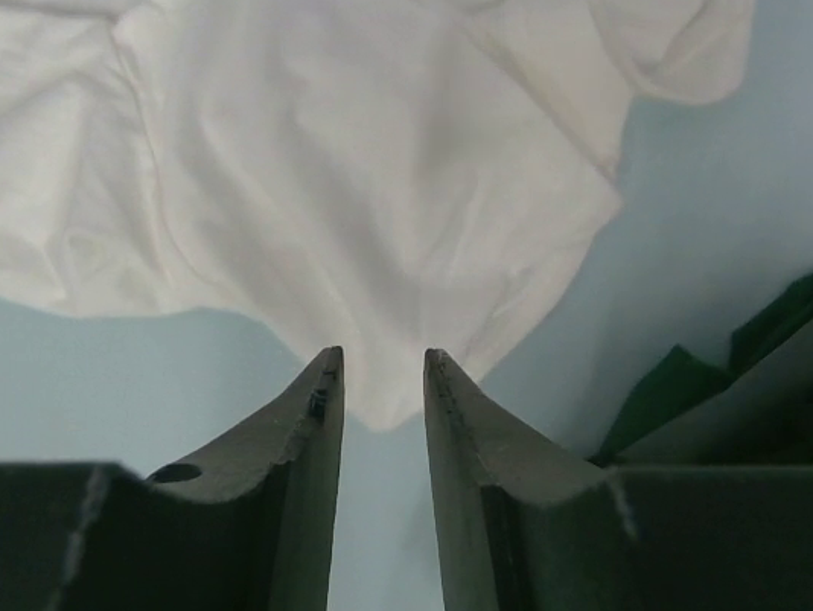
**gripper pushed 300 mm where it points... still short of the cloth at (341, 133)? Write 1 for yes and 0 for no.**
0

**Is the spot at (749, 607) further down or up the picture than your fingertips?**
down

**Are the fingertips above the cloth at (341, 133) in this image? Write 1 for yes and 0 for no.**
0

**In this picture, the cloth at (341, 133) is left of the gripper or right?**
left

